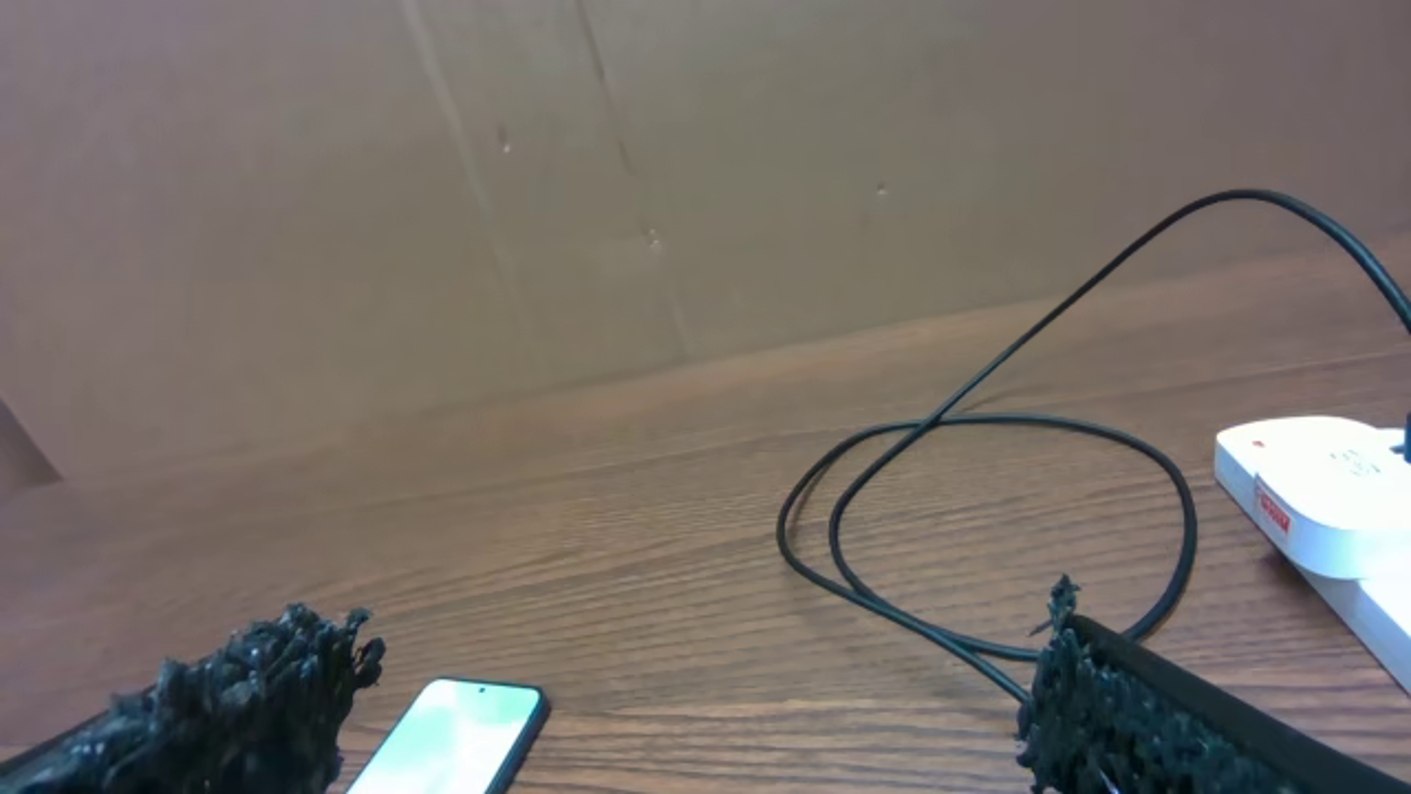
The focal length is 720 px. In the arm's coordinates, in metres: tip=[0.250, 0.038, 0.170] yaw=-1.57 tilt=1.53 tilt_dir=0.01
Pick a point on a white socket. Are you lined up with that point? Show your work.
White socket: at (1323, 486)
Where the gripper would land if lowered straight down: below the picture
Gap right in the picture ≈ 0.205 m
Gap up in the picture ≈ 0.155 m
Picture right, in the arm's axes = (cos(yaw), sin(yaw)) = (cos(-1.57), sin(-1.57)) = (0.001, -1.000)
Picture up, in the arm's axes = (-sin(yaw), cos(yaw)) = (1.000, 0.001)
Move = gap right × picture right + gap up × picture up = 0.205 × (0.001, -1.000) + 0.155 × (1.000, 0.001) = (0.155, -0.205) m
Goal = tip + move = (0.250, 0.038) + (0.155, -0.205) = (0.405, -0.167) m
Length of the move = √(0.155² + (-0.205)²) = 0.257 m
Lined up (within 0.02 m)? 0.257 ≥ 0.02, so no
